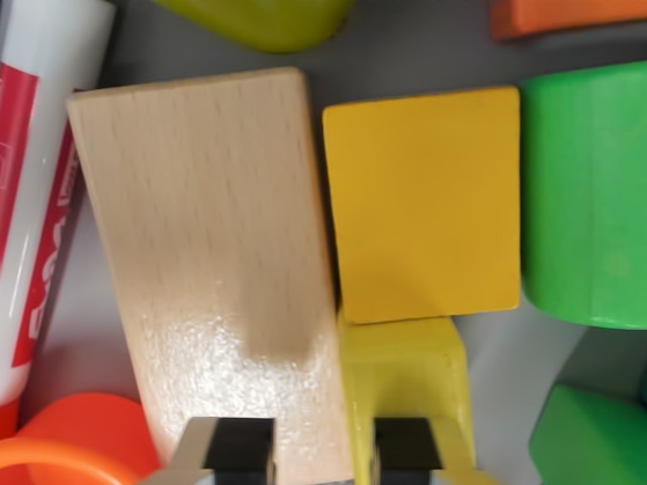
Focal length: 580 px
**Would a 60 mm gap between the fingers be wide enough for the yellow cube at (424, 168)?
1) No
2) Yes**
2)

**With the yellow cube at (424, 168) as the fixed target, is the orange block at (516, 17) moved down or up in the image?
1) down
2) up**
1)

